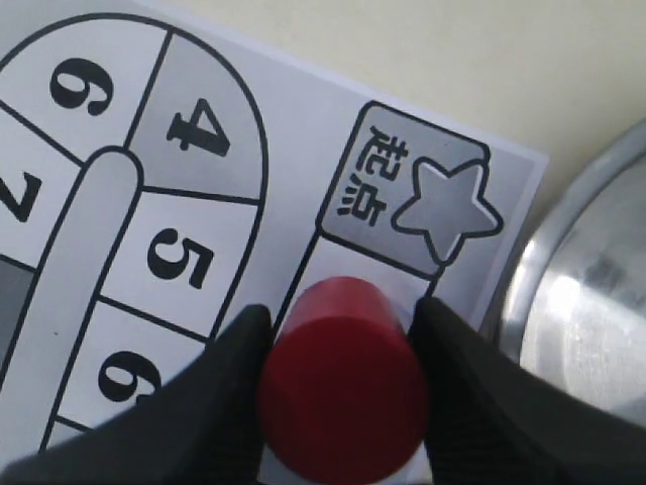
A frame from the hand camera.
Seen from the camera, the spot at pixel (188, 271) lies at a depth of 18.5 cm.
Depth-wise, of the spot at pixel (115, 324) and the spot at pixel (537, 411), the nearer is the spot at pixel (537, 411).
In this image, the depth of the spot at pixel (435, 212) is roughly 18.2 cm.
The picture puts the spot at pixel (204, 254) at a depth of 18.4 cm.
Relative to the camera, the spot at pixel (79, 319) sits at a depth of 18.6 cm.
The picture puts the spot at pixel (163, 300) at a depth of 18.5 cm.
